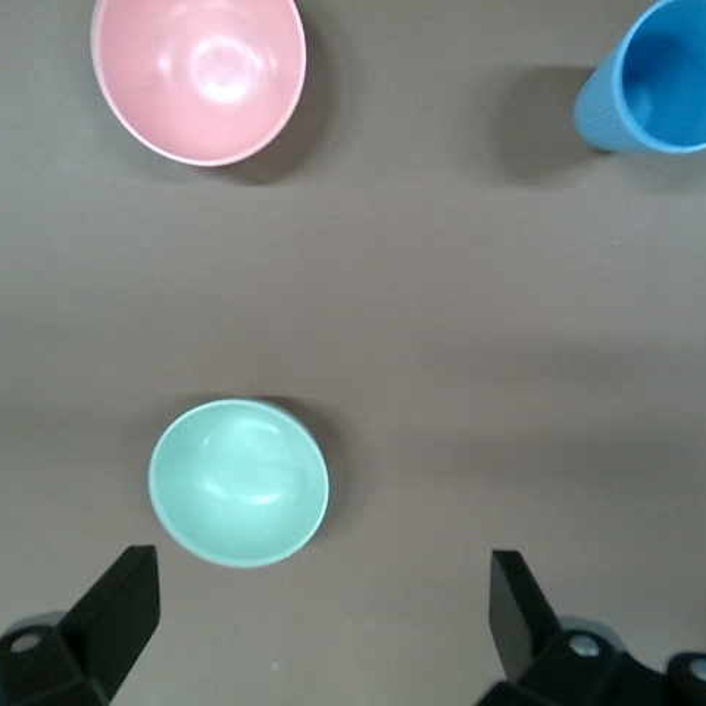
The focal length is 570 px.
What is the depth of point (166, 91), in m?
0.397
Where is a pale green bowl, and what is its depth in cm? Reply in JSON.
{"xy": [237, 478], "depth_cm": 47.6}
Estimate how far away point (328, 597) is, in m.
0.507
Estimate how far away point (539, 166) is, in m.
0.420
